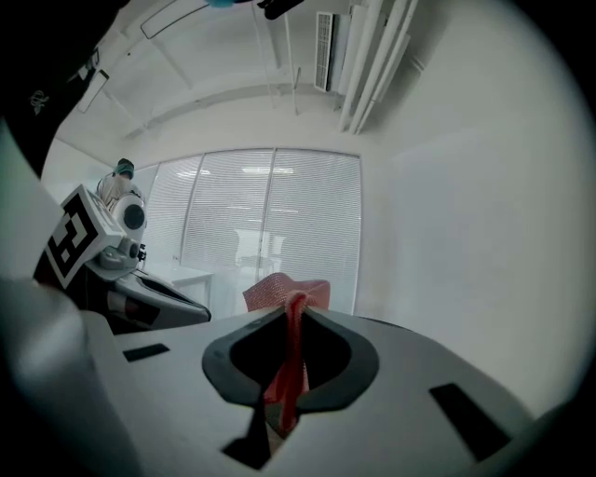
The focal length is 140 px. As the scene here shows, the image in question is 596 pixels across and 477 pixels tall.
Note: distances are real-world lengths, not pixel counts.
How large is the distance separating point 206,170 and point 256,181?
32.21 inches

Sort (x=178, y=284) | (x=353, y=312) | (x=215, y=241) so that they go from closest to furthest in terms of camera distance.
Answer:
(x=178, y=284)
(x=353, y=312)
(x=215, y=241)

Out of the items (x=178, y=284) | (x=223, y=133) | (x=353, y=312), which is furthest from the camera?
(x=223, y=133)

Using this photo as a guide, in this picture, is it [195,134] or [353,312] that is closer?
[353,312]

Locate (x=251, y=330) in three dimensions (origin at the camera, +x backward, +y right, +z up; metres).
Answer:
(-0.068, -0.026, -0.052)

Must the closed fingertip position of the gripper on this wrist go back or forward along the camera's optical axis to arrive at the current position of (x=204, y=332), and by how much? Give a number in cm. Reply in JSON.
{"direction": "back", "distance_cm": 5.0}

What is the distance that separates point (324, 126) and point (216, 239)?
2.077 m

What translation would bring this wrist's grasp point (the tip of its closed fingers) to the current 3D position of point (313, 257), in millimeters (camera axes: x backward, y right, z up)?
(-1362, 167, -168)

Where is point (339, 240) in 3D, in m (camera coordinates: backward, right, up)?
(-1.482, 0.445, -0.044)

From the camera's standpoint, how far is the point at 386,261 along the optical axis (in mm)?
1350

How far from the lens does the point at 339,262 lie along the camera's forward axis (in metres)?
1.452

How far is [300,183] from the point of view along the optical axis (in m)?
1.582

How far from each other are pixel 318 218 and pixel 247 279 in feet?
3.378

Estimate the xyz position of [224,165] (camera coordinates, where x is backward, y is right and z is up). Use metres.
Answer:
(-1.641, -0.981, 0.956)

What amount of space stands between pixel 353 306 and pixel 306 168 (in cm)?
167.0

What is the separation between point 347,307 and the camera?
4.518 feet

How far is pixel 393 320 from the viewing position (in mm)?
1051

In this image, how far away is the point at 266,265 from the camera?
1.468 m

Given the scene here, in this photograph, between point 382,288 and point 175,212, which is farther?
point 175,212

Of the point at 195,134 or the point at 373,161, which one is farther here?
the point at 195,134

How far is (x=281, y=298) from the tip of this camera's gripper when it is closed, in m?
0.017

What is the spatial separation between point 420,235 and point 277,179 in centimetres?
154.8

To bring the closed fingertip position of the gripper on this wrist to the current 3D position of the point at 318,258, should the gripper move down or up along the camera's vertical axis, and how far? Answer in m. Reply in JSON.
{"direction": "down", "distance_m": 0.178}

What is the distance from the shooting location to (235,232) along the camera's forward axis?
1.526 meters

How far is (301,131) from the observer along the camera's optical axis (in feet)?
5.416

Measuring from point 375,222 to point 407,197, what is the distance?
449 mm

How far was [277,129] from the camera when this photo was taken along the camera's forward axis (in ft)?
5.470
